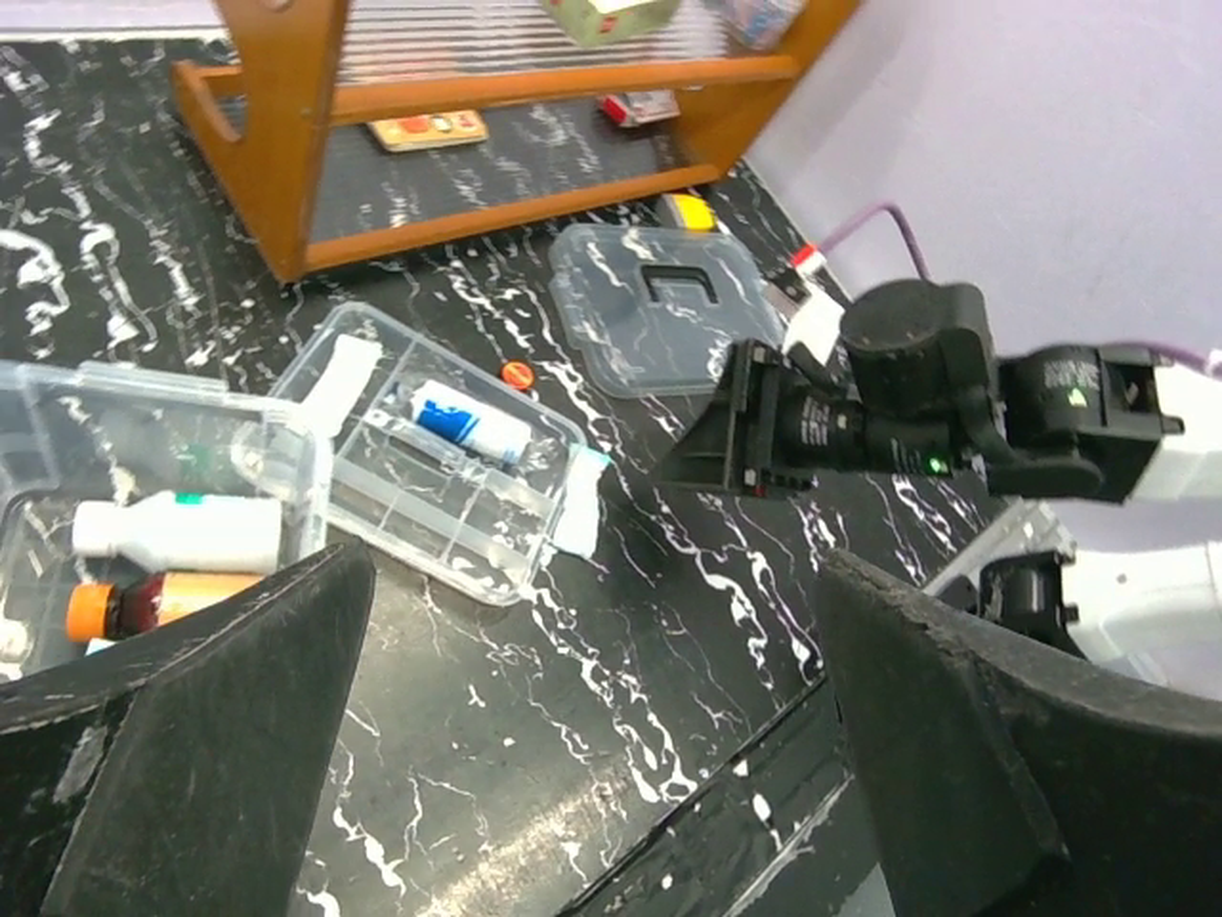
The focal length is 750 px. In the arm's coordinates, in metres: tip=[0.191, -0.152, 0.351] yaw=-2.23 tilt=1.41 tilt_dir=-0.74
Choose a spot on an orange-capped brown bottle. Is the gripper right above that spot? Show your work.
Orange-capped brown bottle: pixel (104, 612)
Where the gripper would land: (322, 767)
Offset right in the picture ~ -0.123 m
Offset up in the picture ~ 0.060 m
Picture right, in the arm's axes = (cos(yaw), sin(yaw)) = (cos(-2.23), sin(-2.23)) = (-0.612, -0.790)
Picture up, in the arm's axes = (-sin(yaw), cos(yaw)) = (0.790, -0.612)
Move = offset right * picture right + offset up * picture up = -0.123 * (-0.612, -0.790) + 0.060 * (0.790, -0.612) = (0.123, 0.060) m
New position = tip + move = (0.191, -0.152) + (0.123, 0.060) = (0.314, -0.092) m
Distance to move = sqrt(0.123**2 + 0.060**2) = 0.137 m
Lined up (within 0.02 m)? 0.137 >= 0.02, so no
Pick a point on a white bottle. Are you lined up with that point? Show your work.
White bottle: pixel (172, 530)
Where the gripper would land: (322, 767)
Offset right in the picture ~ -0.103 m
Offset up in the picture ~ 0.106 m
Picture right, in the arm's axes = (cos(yaw), sin(yaw)) = (cos(-2.23), sin(-2.23)) = (-0.612, -0.790)
Picture up, in the arm's axes = (-sin(yaw), cos(yaw)) = (0.790, -0.612)
Move = offset right * picture right + offset up * picture up = -0.103 * (-0.612, -0.790) + 0.106 * (0.790, -0.612) = (0.147, 0.016) m
New position = tip + move = (0.191, -0.152) + (0.147, 0.016) = (0.338, -0.136) m
Distance to move = sqrt(0.147**2 + 0.016**2) = 0.148 m
Lined up (within 0.02 m)? 0.148 >= 0.02, so no
